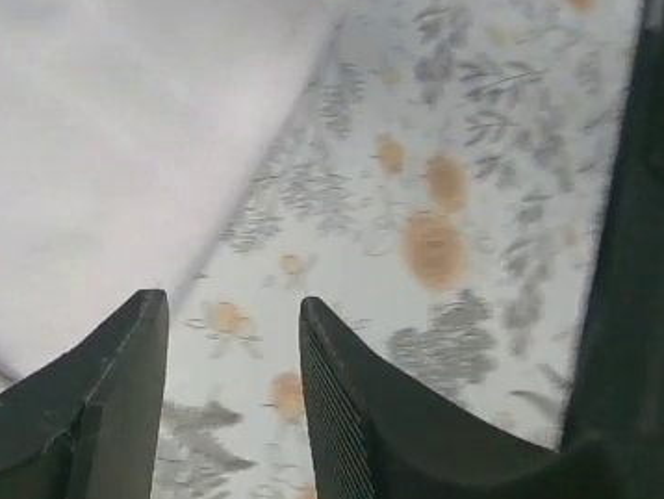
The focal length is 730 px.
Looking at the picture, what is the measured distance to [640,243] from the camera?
49.0cm

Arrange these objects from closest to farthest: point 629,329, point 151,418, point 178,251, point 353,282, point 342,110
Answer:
point 151,418
point 178,251
point 353,282
point 342,110
point 629,329

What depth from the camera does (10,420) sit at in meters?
0.079

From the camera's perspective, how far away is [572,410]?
414mm

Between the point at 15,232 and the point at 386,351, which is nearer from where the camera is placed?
the point at 15,232

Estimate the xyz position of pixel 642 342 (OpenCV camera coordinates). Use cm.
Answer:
(18.4, 5.5, 46.5)

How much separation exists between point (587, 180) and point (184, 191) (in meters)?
0.278

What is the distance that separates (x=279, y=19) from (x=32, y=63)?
131 millimetres

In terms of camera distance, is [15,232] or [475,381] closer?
[15,232]

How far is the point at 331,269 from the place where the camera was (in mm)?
341

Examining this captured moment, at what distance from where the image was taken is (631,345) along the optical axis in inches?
18.05

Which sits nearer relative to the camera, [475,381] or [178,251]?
[178,251]

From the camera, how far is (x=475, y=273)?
1.301 feet

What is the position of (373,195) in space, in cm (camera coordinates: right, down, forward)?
(2.0, -2.7, 36.7)

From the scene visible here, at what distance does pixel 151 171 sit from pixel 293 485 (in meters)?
0.143

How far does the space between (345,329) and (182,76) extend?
0.737ft

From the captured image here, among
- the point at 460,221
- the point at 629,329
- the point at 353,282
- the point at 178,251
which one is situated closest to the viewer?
the point at 178,251

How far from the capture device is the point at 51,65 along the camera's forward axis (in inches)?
11.10

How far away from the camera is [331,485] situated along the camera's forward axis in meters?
0.106

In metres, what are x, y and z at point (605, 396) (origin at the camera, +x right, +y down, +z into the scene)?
(0.151, 0.082, 0.433)

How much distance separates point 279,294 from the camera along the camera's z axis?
0.321 meters

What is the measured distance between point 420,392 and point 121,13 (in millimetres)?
264

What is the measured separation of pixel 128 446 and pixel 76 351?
16 mm
